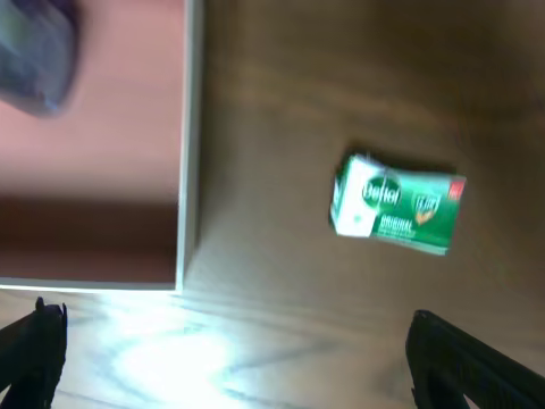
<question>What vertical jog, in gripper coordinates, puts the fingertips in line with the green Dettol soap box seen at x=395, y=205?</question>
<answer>3.8 centimeters down</answer>
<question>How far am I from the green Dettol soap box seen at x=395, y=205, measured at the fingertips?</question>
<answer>20.2 centimeters</answer>
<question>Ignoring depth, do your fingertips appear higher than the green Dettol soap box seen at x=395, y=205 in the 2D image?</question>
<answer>no</answer>
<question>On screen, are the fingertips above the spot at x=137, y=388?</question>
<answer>yes</answer>
